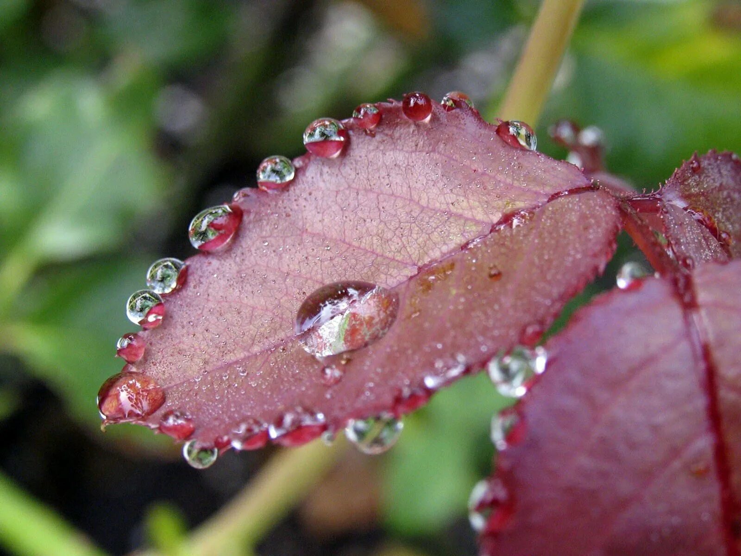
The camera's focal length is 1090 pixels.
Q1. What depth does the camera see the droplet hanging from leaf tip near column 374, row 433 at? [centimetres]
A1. 7.1

